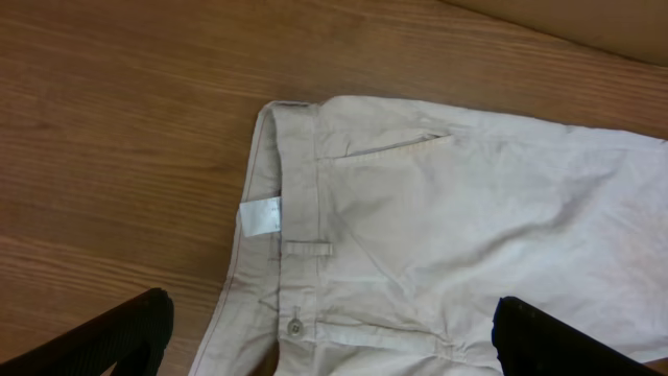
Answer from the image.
In reality, the white label is 43mm wide.
As the crow flies, the white label at pixel (x=261, y=212) to the button at pixel (x=295, y=327) is 132mm.
The distance from the camera to the button is 372mm.
